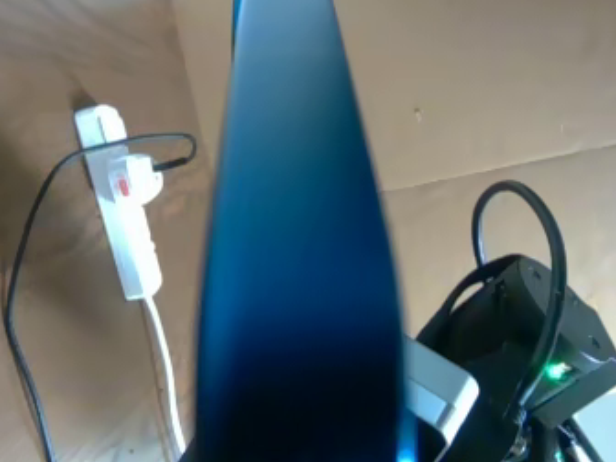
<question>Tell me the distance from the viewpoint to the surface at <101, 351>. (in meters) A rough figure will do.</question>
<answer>0.55m</answer>
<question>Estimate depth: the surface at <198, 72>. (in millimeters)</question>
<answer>1006mm</answer>
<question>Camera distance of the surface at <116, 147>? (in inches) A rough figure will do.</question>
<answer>24in</answer>
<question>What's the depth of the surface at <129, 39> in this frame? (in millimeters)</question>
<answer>774mm</answer>
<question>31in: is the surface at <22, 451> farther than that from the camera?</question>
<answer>no</answer>
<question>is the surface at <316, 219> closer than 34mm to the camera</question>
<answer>no</answer>
